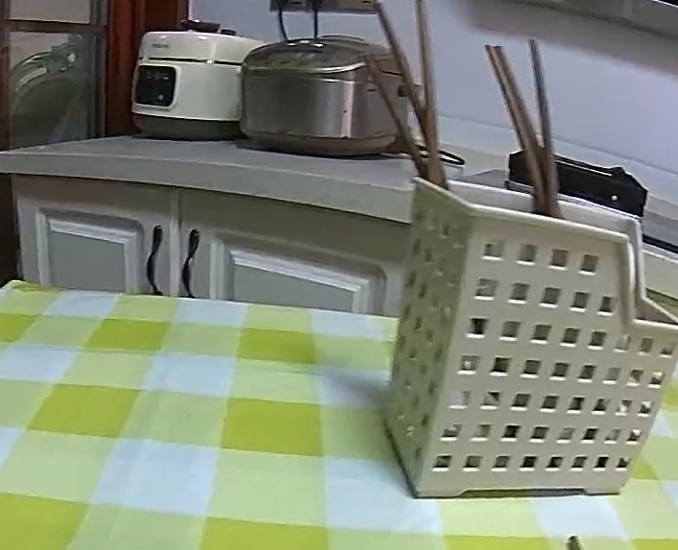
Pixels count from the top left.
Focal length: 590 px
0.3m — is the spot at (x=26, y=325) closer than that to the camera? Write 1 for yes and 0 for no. 0
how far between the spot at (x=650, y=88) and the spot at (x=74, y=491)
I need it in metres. approx 1.225m
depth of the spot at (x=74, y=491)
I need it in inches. Depth: 9.8in.
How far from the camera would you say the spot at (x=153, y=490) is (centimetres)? Approximately 26.3cm.
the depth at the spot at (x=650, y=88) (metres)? The camera is 1.055m from the spot at (x=650, y=88).
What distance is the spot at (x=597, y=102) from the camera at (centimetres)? 111.0cm from the camera.
